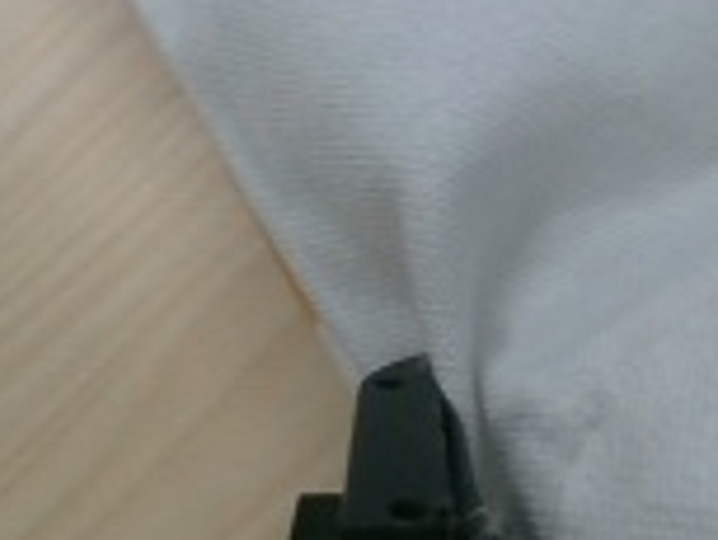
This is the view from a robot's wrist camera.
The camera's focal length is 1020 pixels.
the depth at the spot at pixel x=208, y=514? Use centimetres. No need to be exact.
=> I'd estimate 16 cm.
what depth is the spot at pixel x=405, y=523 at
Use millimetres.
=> The depth is 76 mm.
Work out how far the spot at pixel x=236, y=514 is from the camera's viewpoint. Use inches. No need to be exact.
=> That's 6 in.
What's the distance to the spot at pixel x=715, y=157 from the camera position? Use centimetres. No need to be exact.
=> About 15 cm.
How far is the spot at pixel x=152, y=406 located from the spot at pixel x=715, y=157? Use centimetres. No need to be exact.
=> Estimated: 10 cm.
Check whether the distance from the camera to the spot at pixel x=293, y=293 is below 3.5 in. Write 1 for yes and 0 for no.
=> 0
